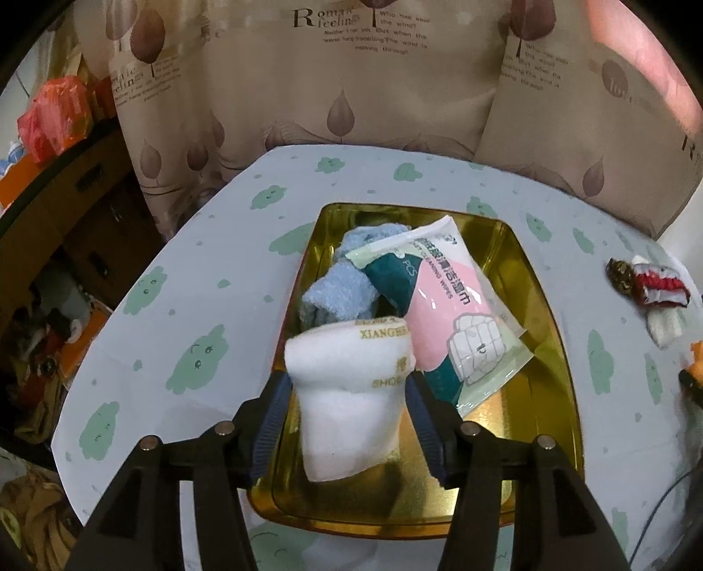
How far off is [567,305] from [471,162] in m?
0.338

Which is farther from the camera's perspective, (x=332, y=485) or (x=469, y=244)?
(x=469, y=244)

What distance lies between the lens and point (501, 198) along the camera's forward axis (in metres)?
0.340

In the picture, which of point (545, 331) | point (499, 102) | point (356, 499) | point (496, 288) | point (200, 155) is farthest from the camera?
point (200, 155)

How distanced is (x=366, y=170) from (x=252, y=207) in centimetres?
18.3

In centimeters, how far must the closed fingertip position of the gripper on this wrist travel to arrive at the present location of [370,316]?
5.5

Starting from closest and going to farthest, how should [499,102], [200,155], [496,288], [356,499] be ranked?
1. [356,499]
2. [496,288]
3. [499,102]
4. [200,155]

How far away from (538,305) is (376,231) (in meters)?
0.140

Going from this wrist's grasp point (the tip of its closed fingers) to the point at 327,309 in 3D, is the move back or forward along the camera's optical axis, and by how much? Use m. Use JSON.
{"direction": "forward", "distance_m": 0.028}

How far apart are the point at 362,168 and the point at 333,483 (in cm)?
40.6

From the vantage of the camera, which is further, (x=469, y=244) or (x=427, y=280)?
(x=469, y=244)

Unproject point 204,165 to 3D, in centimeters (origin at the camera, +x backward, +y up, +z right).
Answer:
(-55.6, 35.2, -36.3)

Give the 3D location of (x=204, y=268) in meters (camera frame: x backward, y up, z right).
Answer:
(-0.252, 0.036, -0.147)

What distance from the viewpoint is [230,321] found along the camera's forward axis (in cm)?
20.9

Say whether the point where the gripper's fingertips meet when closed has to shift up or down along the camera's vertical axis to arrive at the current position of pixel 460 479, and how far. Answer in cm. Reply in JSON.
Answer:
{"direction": "down", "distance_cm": 1.7}

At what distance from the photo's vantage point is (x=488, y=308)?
157mm

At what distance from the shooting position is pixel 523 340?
0.594 ft

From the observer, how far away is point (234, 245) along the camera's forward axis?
273 mm

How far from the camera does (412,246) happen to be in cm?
17.3

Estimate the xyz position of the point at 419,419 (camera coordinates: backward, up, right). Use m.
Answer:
(-0.093, -0.045, 0.028)

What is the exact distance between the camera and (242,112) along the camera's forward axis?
0.403 m

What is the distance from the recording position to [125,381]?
0.169m

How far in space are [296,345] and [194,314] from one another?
0.150 meters

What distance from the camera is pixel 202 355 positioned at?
0.188 meters

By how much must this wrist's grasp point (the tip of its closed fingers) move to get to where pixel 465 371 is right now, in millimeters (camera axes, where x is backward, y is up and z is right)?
(-17, -7, 72)

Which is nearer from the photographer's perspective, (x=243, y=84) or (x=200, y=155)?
(x=243, y=84)

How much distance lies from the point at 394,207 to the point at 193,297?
0.669ft
